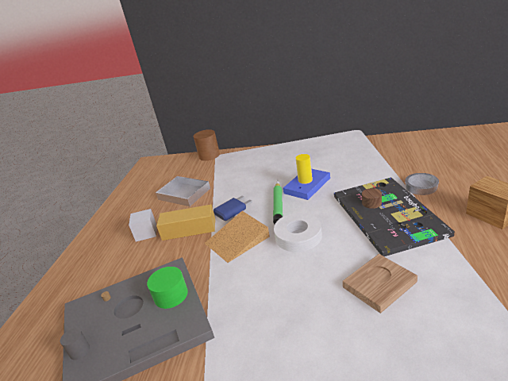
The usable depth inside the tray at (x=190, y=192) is 1.4 cm.
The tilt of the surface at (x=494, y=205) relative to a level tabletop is 90 deg.
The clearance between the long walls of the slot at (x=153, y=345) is 1.8 cm.
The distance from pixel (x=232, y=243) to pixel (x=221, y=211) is 8.2 cm.
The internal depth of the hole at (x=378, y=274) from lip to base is 0.3 cm.
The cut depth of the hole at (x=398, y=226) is 0.5 cm.
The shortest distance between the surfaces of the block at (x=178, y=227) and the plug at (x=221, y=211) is 0.5 cm.
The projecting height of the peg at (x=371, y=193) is 1.8 cm.
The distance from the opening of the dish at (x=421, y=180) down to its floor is 1.0 cm.
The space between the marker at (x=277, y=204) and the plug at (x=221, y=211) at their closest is 3.7 cm.
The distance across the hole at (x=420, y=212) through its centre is 1.9 cm.
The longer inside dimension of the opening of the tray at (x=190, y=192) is 7.6 cm.
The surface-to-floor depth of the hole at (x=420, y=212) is 0.4 cm.
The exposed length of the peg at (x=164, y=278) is 2.9 cm.
